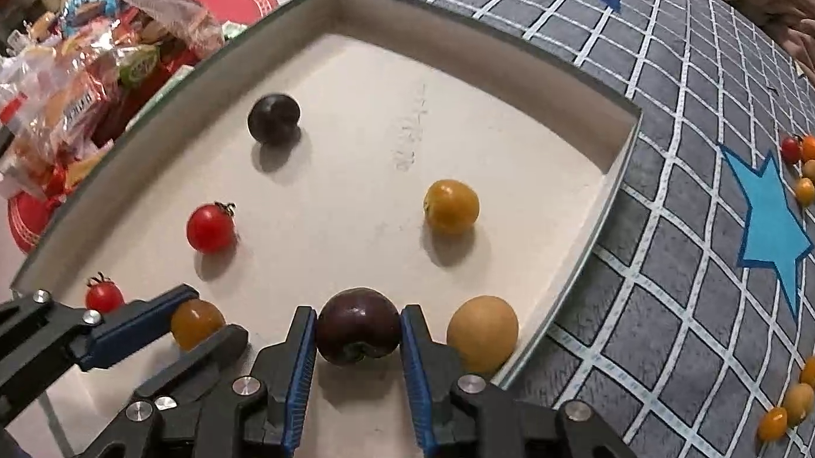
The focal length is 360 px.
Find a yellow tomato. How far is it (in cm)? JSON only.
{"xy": [450, 207], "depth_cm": 13.0}
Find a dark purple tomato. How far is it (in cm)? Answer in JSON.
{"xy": [358, 330], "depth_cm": 10.7}
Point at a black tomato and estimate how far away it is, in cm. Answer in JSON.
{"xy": [274, 116], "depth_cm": 16.2}
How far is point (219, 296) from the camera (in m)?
0.15
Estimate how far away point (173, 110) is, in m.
0.18
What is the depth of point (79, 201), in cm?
15.9
